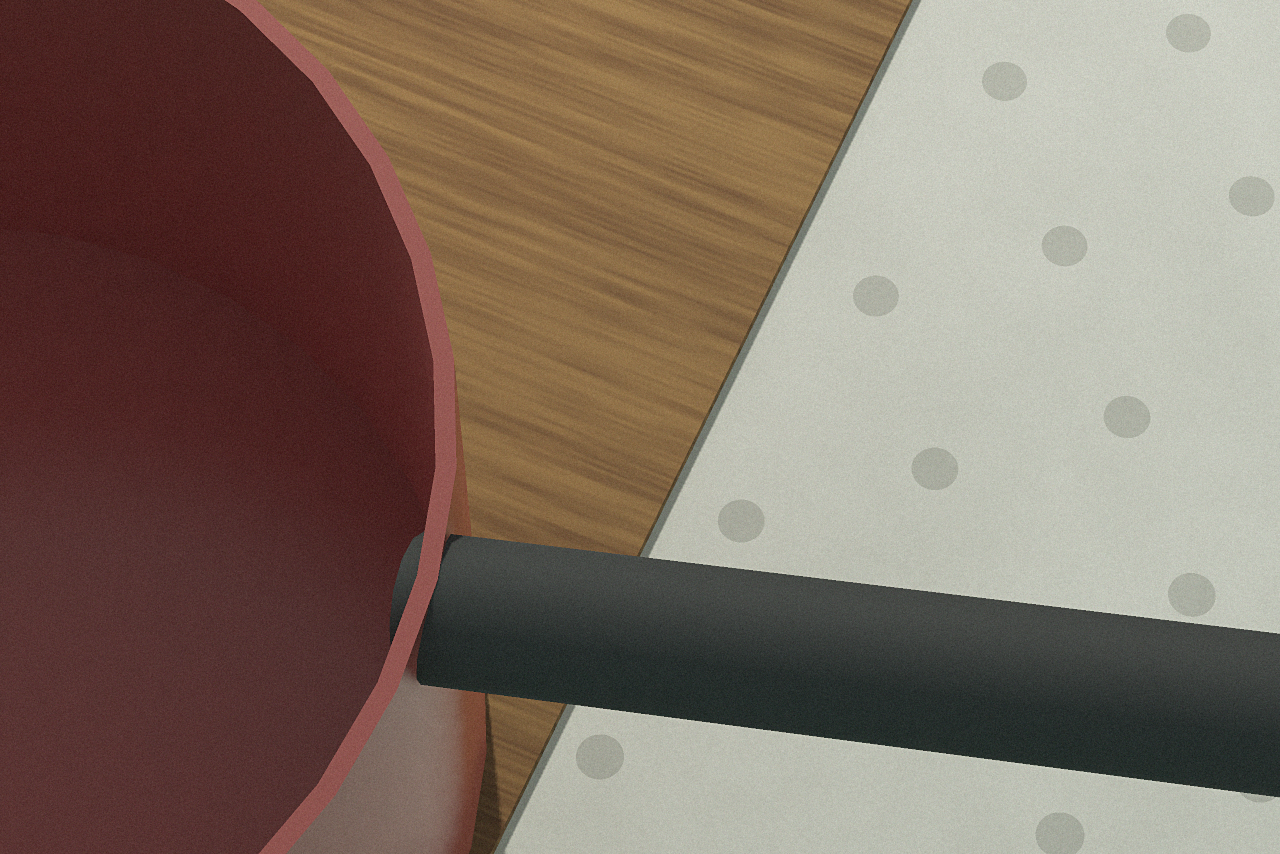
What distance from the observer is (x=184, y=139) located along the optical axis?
2.303 ft

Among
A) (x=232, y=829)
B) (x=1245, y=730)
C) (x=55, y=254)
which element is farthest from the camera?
(x=55, y=254)

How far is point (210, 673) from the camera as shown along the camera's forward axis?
71.9cm

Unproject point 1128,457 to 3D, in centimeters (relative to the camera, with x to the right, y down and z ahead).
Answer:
(8.4, 0.5, 73.8)

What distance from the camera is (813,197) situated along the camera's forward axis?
2.490 ft

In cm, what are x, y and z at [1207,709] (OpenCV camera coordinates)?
(7.6, 3.8, 57.2)

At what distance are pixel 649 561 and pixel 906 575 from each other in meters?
0.134

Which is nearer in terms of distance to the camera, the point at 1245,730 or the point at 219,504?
the point at 1245,730

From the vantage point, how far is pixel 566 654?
0.598m

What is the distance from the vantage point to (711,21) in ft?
2.540

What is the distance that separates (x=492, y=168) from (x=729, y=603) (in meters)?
0.188

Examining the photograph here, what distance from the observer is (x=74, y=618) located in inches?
28.51

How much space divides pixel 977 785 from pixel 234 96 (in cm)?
16.9

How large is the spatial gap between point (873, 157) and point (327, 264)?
0.116 m

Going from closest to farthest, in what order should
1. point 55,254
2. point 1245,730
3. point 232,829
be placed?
point 1245,730, point 232,829, point 55,254

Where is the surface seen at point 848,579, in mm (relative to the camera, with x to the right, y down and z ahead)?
(35, 26, 730)

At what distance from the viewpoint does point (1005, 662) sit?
1.904 feet

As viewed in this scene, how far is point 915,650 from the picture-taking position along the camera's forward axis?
584 mm

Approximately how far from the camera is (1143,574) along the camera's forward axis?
0.729m

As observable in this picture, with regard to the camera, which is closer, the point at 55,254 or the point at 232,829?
the point at 232,829

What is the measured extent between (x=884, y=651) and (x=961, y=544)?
0.149m

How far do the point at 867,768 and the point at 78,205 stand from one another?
16.7 cm
